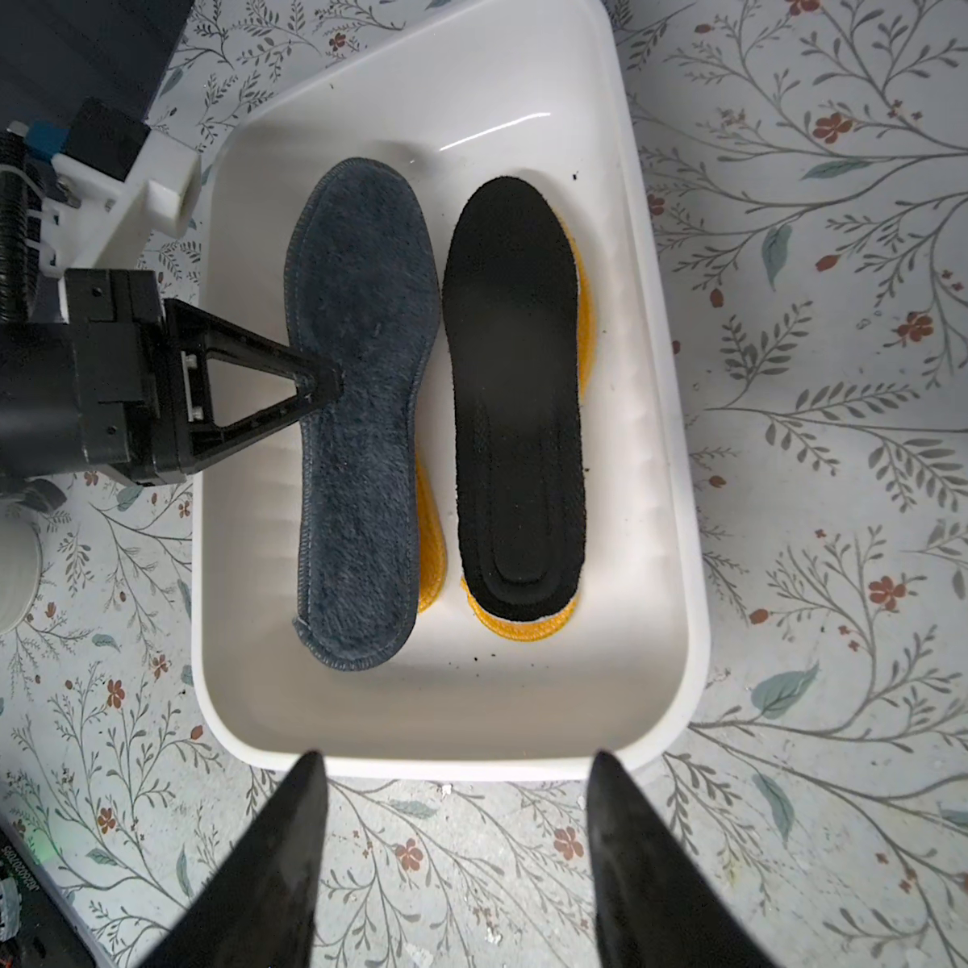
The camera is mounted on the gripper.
**With respect to the gripper, is the black insole at (510, 280) located on the left or on the right?**
Right

**is the gripper right of the white storage box at (494, 92)
Answer yes or no.**
No

**Where does the black insole at (510, 280) lie vertically with respect to the gripper's line of approach, according to the wrist camera?**
4.4 cm up

